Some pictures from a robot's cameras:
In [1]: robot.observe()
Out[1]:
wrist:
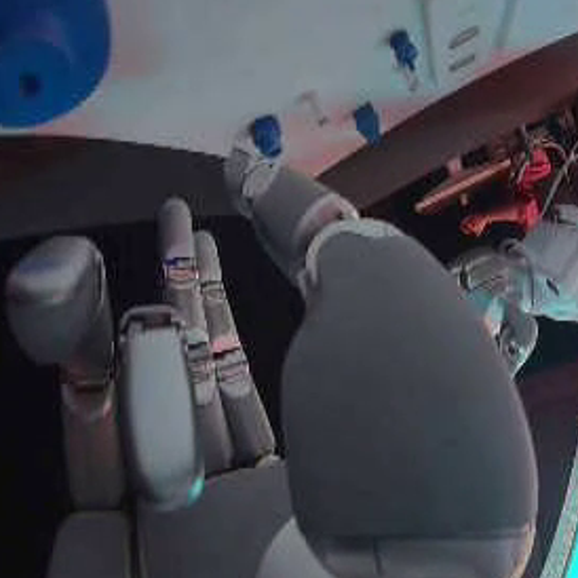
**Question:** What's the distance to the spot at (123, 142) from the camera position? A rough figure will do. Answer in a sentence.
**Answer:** The spot at (123, 142) sits 0.15 m from the camera.

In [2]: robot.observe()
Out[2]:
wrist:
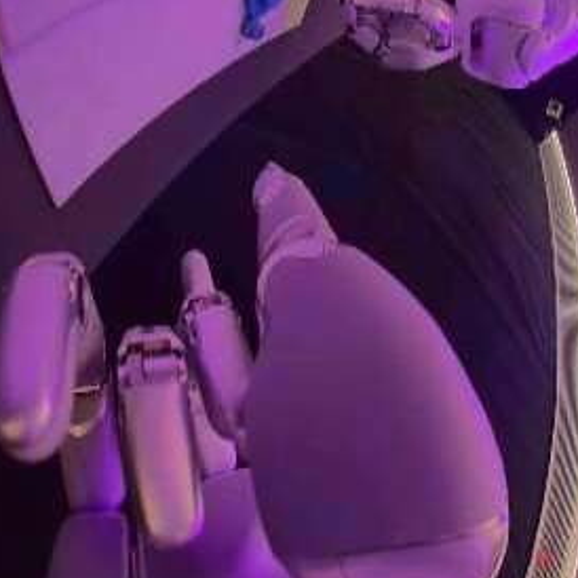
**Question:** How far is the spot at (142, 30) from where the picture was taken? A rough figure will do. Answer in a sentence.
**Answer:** The distance between the camera and the spot at (142, 30) comes out to 0.15 m.

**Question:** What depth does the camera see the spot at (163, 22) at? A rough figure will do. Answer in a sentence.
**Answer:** The depth of the spot at (163, 22) is 0.16 m.

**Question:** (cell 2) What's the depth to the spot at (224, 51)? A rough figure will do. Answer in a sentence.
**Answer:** The spot at (224, 51) has a depth from the camera of 0.26 m.

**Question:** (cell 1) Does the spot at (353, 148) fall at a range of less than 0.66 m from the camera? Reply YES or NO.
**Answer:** YES.

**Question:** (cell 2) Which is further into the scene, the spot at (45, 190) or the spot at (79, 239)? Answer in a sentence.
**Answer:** For the spot at (45, 190) versus the spot at (79, 239), the deeper object is the spot at (79, 239).

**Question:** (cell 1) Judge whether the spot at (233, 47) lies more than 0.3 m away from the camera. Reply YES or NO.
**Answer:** NO.

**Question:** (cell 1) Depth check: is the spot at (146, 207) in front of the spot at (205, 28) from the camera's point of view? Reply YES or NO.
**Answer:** NO.

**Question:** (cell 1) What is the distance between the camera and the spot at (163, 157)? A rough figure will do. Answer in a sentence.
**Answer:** The depth of the spot at (163, 157) is 0.18 m.

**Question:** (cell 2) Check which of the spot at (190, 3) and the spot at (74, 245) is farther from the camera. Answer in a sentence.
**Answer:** Of the spot at (190, 3) and the spot at (74, 245), the more distant from the viewpoint is the spot at (74, 245).

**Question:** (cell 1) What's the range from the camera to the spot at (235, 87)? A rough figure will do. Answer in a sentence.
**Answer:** Seen from the camera, the spot at (235, 87) lies at a depth of 0.15 m.

